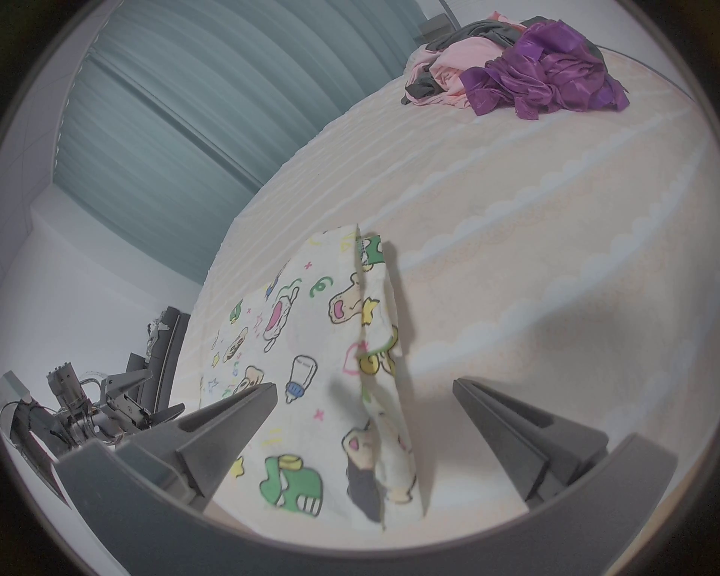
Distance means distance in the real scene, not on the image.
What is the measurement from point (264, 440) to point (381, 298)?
0.132 metres

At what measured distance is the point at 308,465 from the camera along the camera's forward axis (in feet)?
0.287

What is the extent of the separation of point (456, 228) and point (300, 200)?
36.9cm

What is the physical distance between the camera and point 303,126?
1061mm

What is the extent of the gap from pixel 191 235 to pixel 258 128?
120.8 centimetres

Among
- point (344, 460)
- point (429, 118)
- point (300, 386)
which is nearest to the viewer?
point (344, 460)

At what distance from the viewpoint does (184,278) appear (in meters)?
1.847

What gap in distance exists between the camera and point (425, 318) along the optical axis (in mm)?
125

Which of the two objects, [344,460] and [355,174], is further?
[355,174]

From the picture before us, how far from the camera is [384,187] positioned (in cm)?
22.2

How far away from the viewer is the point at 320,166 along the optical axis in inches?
17.99

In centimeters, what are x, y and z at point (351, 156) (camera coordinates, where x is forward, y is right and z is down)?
(35.4, -1.7, -27.2)

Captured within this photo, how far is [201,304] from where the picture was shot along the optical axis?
0.661m

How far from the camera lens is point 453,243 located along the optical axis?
137 mm

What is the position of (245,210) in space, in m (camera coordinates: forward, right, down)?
(1.046, -0.705, -0.483)

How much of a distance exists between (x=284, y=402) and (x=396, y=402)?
0.261 feet

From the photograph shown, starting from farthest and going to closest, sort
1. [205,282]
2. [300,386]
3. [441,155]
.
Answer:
[205,282] > [441,155] > [300,386]

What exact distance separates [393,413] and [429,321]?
0.200 feet

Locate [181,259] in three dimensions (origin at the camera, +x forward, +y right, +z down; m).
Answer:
(1.652, -1.950, -0.320)

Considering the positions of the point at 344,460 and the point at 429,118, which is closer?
the point at 344,460

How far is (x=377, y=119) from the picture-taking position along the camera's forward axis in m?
0.408

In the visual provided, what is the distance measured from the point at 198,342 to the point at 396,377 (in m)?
0.618

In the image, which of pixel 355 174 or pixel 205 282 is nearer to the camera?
pixel 355 174
